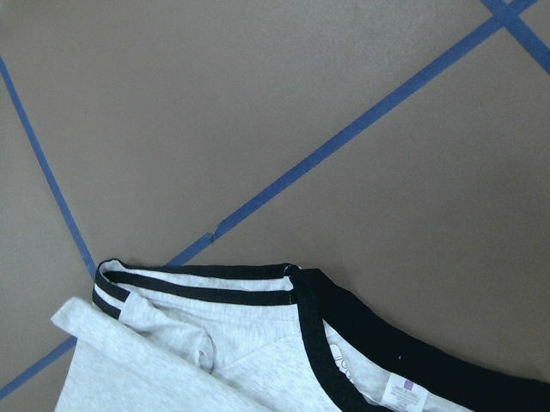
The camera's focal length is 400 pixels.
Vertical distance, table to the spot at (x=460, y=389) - 0.0 centimeters.
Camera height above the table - 28.8 centimeters.
